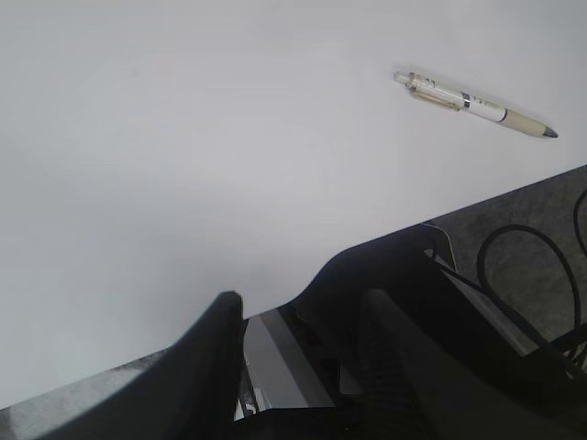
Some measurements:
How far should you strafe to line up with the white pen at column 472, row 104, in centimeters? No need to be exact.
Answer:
right: 13 cm
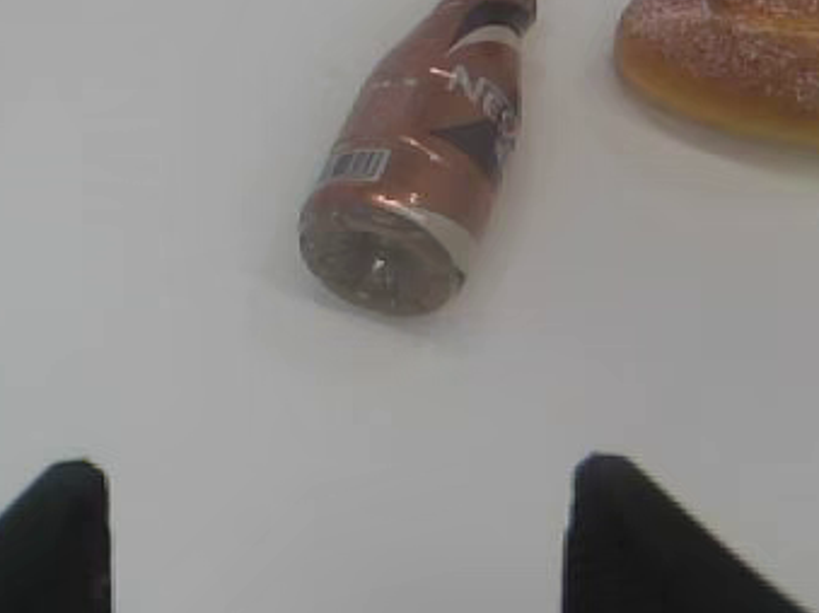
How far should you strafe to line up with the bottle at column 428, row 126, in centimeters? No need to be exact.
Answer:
right: 3 cm
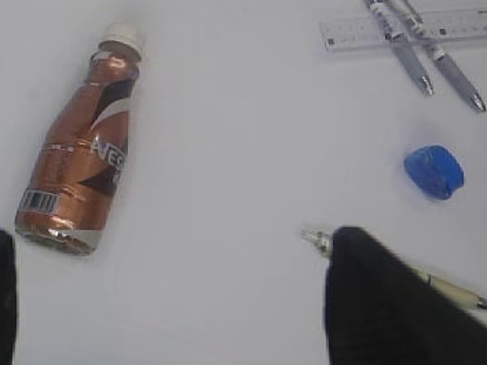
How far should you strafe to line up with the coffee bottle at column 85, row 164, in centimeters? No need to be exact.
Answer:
left: 5 cm
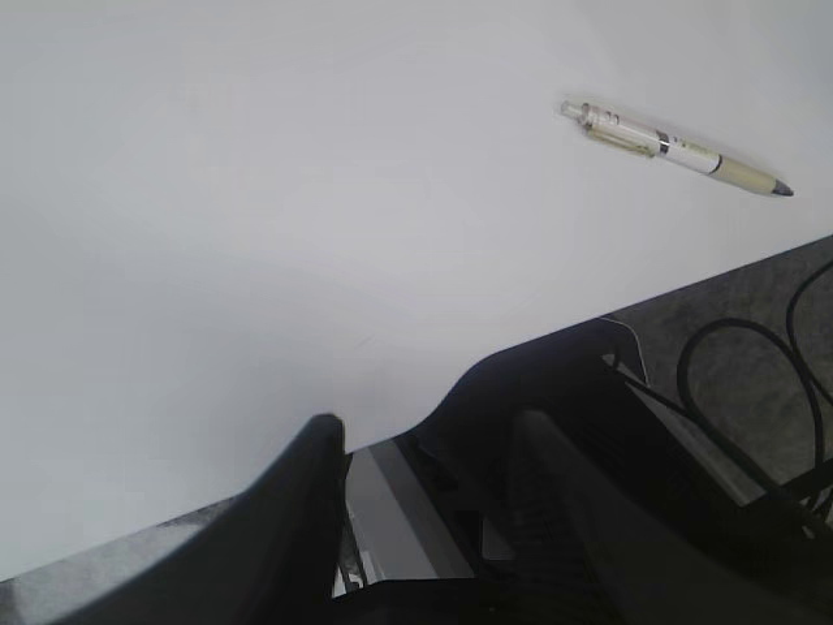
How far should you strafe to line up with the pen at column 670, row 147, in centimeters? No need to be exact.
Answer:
right: 13 cm
